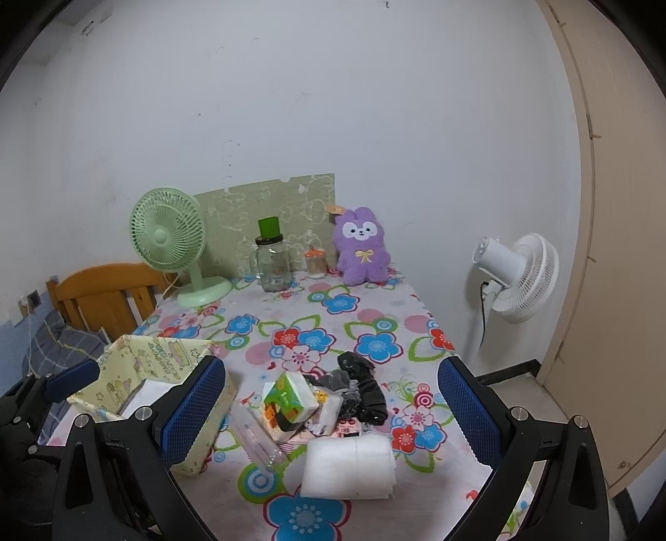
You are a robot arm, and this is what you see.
(1) Can you tell me whether the purple plush rabbit seen at <364, 260> or the green fan seen at <167, 224> is closer to the camera?
Solution: the green fan
(2) Based on this photo, what's the distance between the purple plush rabbit seen at <364, 260> and the green fan seen at <167, 224>? A rough figure will do.
Solution: 482 mm
(3) I need the width of the purple plush rabbit seen at <364, 260>. A rough figure will do.
Solution: 120 mm
